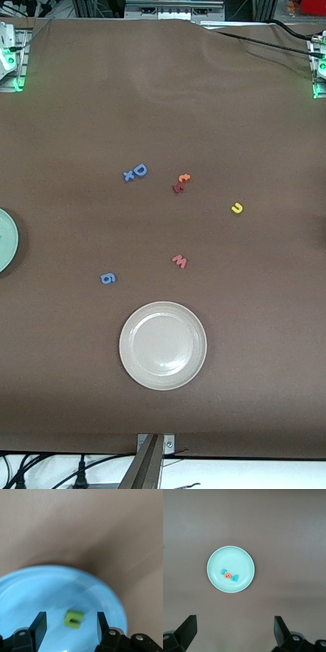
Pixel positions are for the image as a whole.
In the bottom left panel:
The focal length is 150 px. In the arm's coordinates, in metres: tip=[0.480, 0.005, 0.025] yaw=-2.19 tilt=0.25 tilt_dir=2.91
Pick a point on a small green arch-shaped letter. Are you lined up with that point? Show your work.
Small green arch-shaped letter: pixel (72, 618)
Spot straight below the gripper: (70, 604)
Gap right in the image ~ 0.001 m
Gap up in the image ~ -0.021 m
Image right, in the arm's axes = (cos(yaw), sin(yaw)) = (cos(-2.19), sin(-2.19)) = (-0.580, -0.814)
Image up, in the arm's axes = (-sin(yaw), cos(yaw)) = (0.814, -0.580)
Move = gap right * image right + gap up * image up = 0.001 * (-0.580, -0.814) + (-0.021) * (0.814, -0.580) = (-0.018, 0.011) m
New position = tip + move = (0.480, 0.005) + (-0.018, 0.011) = (0.462, 0.016) m
Length of the move = sqrt((-0.018)**2 + 0.011**2) = 0.021 m
Lined up (within 0.02 m)? 0.021 >= 0.02, so no
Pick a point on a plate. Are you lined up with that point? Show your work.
Plate: pixel (4, 596)
Spot straight below the gripper: (70, 604)
Gap right in the image ~ -0.081 m
Gap up in the image ~ 0.019 m
Image right, in the arm's axes = (cos(yaw), sin(yaw)) = (cos(-2.19), sin(-2.19)) = (-0.580, -0.814)
Image up, in the arm's axes = (-sin(yaw), cos(yaw)) = (0.814, -0.580)
Move = gap right * image right + gap up * image up = -0.081 * (-0.580, -0.814) + 0.019 * (0.814, -0.580) = (0.062, 0.055) m
New position = tip + move = (0.480, 0.005) + (0.062, 0.055) = (0.542, 0.060) m
Length of the move = sqrt(0.062**2 + 0.055**2) = 0.083 m
Lined up (within 0.02 m)? 0.083 >= 0.02, so no
